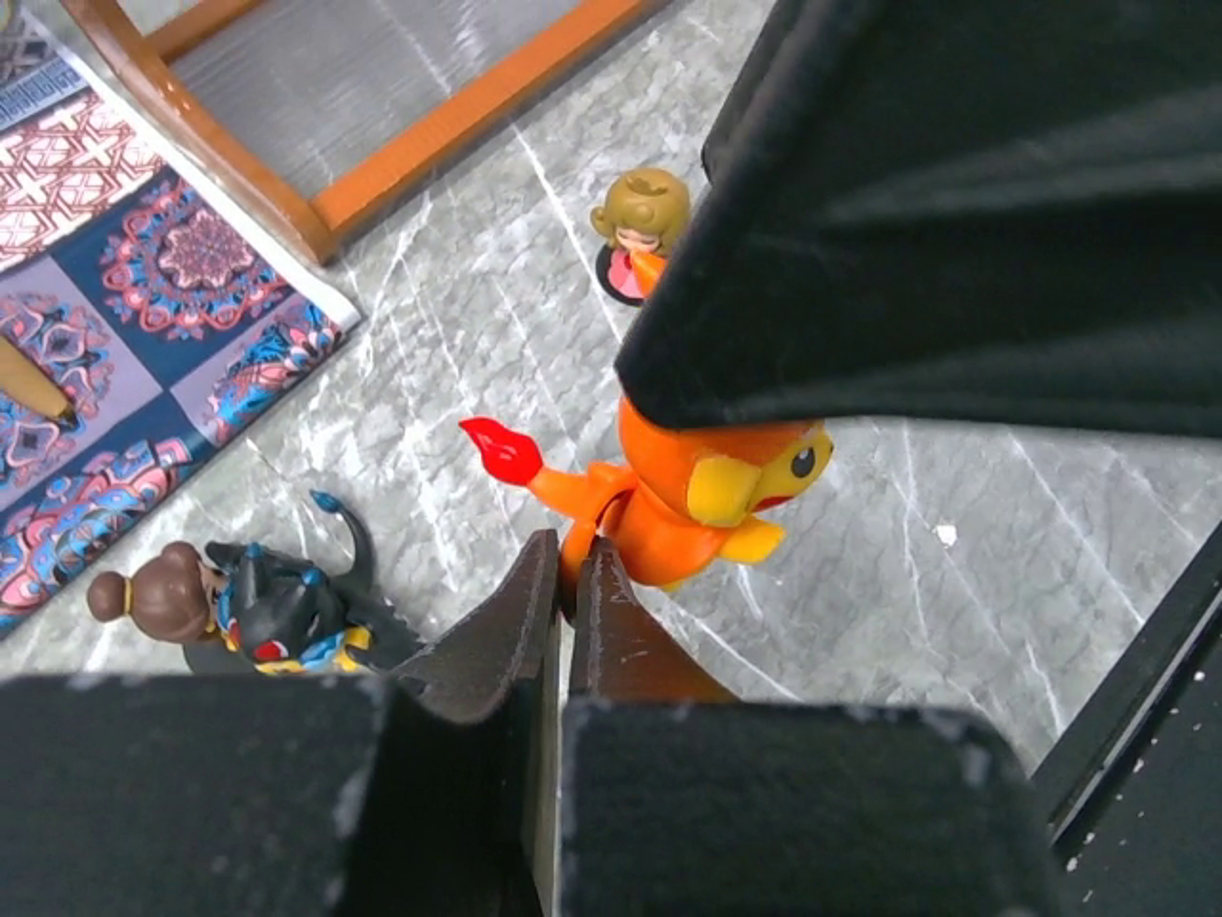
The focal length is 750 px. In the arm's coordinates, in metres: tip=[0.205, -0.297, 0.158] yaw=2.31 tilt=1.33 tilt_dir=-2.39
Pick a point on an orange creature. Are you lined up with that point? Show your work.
Orange creature: pixel (676, 511)
Spot straight below the gripper: (609, 678)
Error right in the image ≈ 0.019 m
Error up in the image ≈ 0.002 m
Image right, in the arm's axes = (cos(yaw), sin(yaw)) = (cos(2.31), sin(2.31)) = (-0.674, 0.739)
Image up, in the arm's axes = (-sin(yaw), cos(yaw)) = (-0.739, -0.674)
Move = error right × image right + error up × image up = 0.019 × (-0.674, 0.739) + 0.002 × (-0.739, -0.674) = (-0.014, 0.013) m
New position = tip + move = (0.205, -0.297) + (-0.014, 0.013) = (0.191, -0.284) m
Length of the move = √((-0.014)² + 0.013²) = 0.019 m
Lined up (within 0.02 m)? 0.019 < 0.02, so yes
